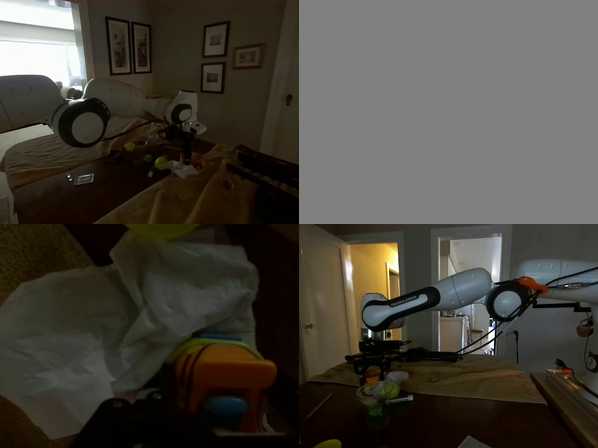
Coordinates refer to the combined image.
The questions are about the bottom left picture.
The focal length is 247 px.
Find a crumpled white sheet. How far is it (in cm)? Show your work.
Location: (70, 334)
Endpoints: (89, 267), (146, 382)
Apparent span = √((146 - 89)² + (382 - 267)²) = 128 px
Physical span ≈ 7.8 cm
Distance = focal length · physical span / apparent span = 247 · 7.8 / 128 = 15.1 cm
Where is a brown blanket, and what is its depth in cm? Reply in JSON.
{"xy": [0, 264], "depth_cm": 15.0}
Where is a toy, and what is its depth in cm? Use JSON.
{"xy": [232, 373], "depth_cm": 13.3}
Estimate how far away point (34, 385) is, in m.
0.136
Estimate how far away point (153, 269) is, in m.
0.144
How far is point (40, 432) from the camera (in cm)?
19.3
